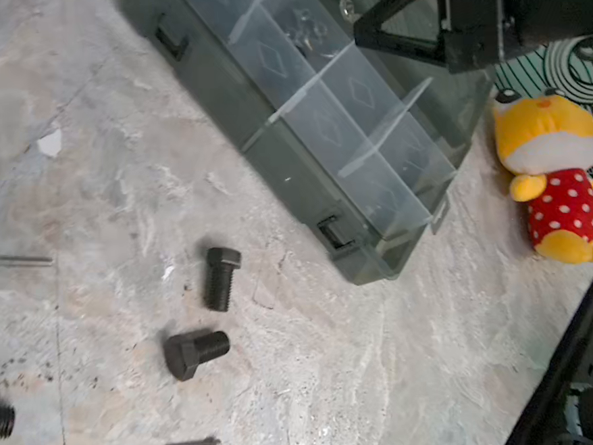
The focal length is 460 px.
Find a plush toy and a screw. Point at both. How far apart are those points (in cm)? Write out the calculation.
Plush toy: pixel (548, 132), depth ≈ 49.5 cm
Screw: pixel (187, 349), depth ≈ 28.0 cm
Gap in the image plane ≈ 39.8 cm
Depth gap = 49.5 - 28.0 = 21.5 cm
Total distance = √(gap in the image plane² + depth gap²) = √(39.8² + 21.5²) = 45.2 cm
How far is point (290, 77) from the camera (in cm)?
37.2
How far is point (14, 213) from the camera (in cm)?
28.1
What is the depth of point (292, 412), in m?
0.326
